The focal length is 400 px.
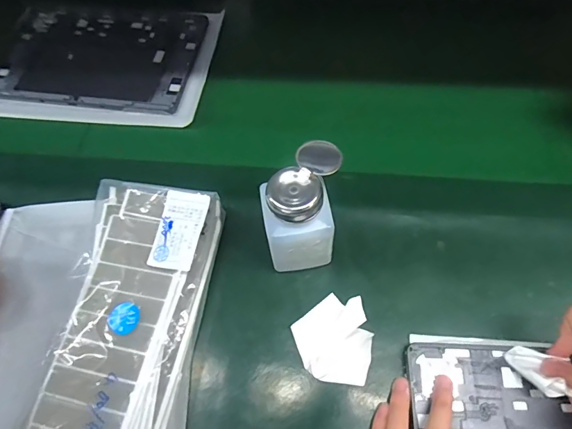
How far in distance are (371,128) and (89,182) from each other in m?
0.308

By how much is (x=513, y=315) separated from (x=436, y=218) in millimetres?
104

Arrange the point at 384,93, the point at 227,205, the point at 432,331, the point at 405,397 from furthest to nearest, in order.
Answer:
the point at 384,93
the point at 227,205
the point at 432,331
the point at 405,397

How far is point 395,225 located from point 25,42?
0.536 metres

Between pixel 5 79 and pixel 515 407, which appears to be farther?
pixel 5 79

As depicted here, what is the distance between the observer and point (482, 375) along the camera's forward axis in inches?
12.45

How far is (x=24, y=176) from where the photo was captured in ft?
1.382

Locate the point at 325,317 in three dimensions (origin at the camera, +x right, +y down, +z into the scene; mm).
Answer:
(34, 89, 344)

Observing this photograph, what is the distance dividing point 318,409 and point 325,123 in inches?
11.42

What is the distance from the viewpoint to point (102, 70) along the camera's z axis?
0.501m

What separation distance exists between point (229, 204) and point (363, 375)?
0.634ft

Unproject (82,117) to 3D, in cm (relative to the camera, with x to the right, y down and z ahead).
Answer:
(-23.4, -11.2, 46.1)

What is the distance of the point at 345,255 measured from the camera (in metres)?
0.367

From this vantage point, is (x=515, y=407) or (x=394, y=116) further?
(x=394, y=116)

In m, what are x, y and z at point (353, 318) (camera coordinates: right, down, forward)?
(0.058, 0.089, 0.341)

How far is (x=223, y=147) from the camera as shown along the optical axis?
431 millimetres

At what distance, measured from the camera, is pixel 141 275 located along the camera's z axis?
33.7 cm

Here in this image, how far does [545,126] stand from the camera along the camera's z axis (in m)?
0.438

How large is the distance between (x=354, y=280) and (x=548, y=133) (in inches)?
10.67

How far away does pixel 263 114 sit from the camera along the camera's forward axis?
0.448 meters

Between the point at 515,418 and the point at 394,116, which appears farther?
the point at 394,116

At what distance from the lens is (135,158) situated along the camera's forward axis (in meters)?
0.431

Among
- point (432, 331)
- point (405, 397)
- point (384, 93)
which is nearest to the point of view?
point (405, 397)
